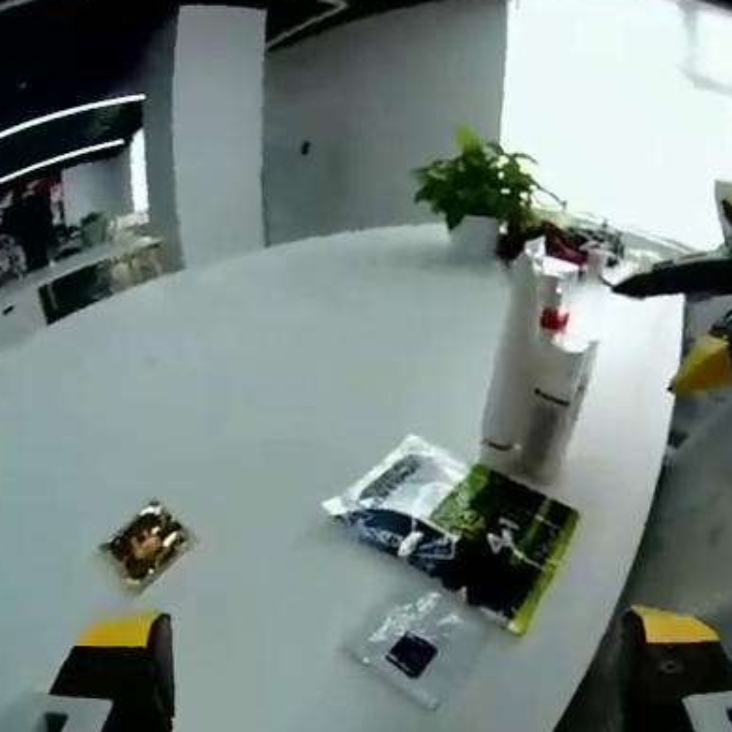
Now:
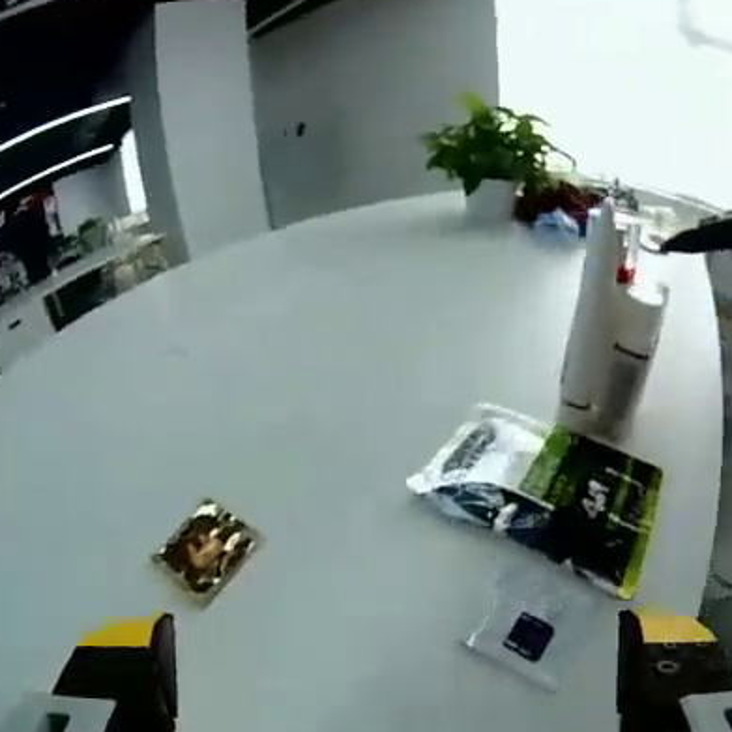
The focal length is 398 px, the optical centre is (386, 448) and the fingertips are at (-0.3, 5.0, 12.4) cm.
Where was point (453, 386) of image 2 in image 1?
[390, 419]
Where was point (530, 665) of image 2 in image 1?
[410, 681]
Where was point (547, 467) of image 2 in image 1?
[460, 501]
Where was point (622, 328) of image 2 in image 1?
[542, 374]
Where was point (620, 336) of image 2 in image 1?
[540, 381]
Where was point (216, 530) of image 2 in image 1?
[157, 528]
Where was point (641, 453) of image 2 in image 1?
[560, 495]
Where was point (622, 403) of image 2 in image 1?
[542, 446]
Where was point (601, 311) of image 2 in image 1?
[520, 358]
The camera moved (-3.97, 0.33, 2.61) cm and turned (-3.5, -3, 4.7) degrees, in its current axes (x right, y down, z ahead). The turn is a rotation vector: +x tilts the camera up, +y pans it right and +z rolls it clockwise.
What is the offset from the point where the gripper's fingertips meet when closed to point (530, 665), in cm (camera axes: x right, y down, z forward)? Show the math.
Match in image 1: (410, 681)
Lens distortion: too large to triangulate
Depth by eye ≈ 16.9 cm
Right of the camera ≈ 7.3 cm
Down from the camera ≈ 10.9 cm
Offset = (right, down, depth) − fingertips = (7.3, 10.9, 16.9) − (-0.3, 5.0, 12.4) = (7.6, 5.9, 4.5) cm
Between the fingers? no
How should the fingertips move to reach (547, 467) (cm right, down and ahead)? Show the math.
Match in image 1: (460, 501)
Lens distortion: too large to triangulate
Depth by eye ≈ 26.2 cm
Right of the camera ≈ 11.3 cm
Down from the camera ≈ 1.3 cm
Offset = (right, down, depth) − fingertips = (11.3, 1.3, 26.2) − (-0.3, 5.0, 12.4) = (11.6, -3.7, 13.8) cm
Between the fingers? no
